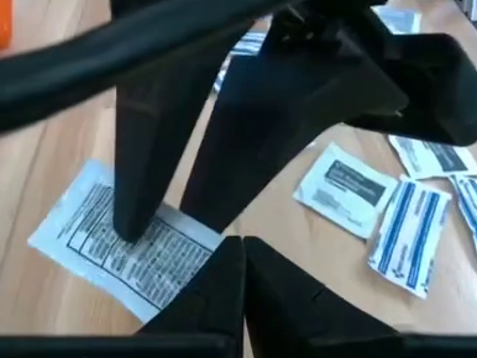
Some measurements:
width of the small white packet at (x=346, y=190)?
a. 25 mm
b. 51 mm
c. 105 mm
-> b. 51 mm
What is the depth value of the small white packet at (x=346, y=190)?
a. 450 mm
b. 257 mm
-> b. 257 mm
